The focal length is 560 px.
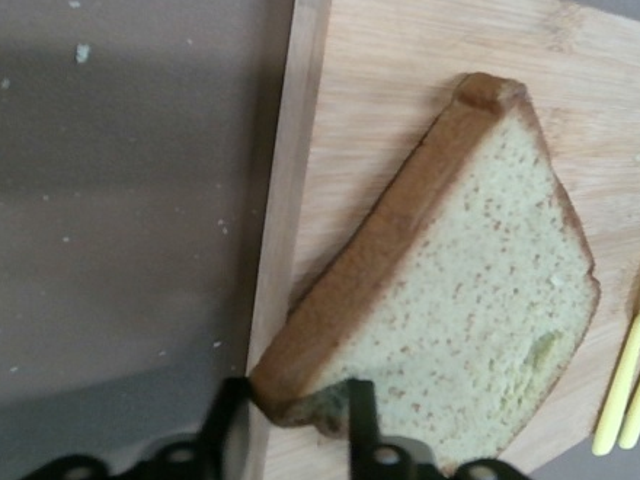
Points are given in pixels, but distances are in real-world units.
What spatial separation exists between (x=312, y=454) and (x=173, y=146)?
0.114 metres

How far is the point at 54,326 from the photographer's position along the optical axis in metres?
0.142

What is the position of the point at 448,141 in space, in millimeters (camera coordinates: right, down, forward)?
(36, -28, 156)

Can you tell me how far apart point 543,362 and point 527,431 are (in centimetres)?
8.8

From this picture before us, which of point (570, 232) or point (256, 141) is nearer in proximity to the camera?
point (256, 141)

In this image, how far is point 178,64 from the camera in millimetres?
133

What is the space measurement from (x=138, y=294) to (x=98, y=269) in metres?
0.014

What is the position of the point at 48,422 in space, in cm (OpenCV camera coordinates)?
(-7.1, 4.8, 15.1)

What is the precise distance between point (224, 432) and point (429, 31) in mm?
117

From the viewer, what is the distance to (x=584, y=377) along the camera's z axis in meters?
0.309

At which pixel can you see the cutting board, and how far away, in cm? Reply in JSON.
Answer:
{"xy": [380, 47], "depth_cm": 14.5}

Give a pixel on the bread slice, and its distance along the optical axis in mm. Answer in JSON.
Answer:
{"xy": [453, 294], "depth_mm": 170}

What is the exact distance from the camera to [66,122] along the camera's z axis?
0.409ft

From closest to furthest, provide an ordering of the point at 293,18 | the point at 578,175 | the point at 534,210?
the point at 293,18, the point at 534,210, the point at 578,175

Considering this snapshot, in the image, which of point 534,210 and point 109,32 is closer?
point 109,32

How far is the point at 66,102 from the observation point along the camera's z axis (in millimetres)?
123

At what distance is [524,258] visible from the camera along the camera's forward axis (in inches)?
7.25

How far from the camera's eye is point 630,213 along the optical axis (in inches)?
10.46

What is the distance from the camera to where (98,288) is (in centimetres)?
14.4
